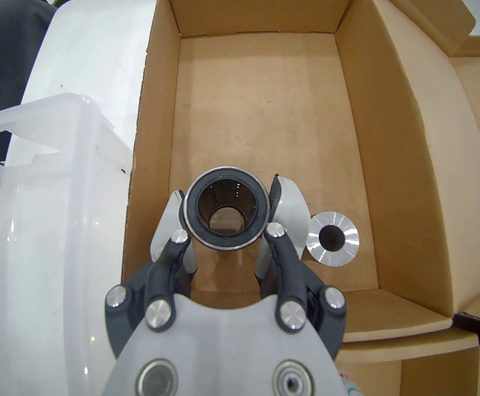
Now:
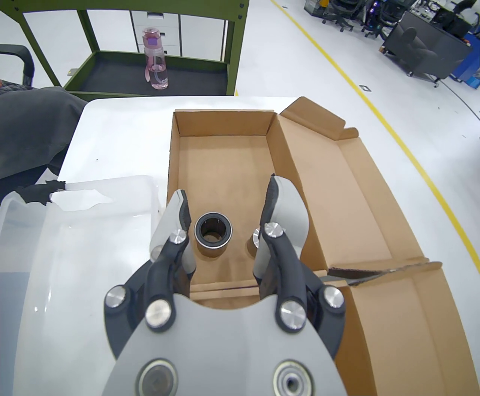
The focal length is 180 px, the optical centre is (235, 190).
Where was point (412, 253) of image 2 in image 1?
out of view
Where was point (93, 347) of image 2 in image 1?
[63, 353]
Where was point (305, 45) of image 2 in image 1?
out of view
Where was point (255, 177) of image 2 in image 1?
[310, 110]
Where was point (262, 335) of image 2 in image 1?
on the gripper
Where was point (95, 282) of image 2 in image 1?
[59, 269]
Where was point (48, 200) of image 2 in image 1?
out of view
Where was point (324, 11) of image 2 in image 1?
out of view
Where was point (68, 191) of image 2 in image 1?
out of view
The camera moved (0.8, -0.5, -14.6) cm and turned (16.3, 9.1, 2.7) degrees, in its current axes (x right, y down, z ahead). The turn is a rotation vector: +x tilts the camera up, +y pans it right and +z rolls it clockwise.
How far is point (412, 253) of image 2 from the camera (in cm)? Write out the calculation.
Match in image 1: out of view, so can't triangulate
Estimated depth ≈ 33.1 cm
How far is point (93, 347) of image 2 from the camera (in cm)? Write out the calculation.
Match in image 1: (63, 353)
Lens distortion: too large to triangulate
Estimated depth ≈ 22.3 cm
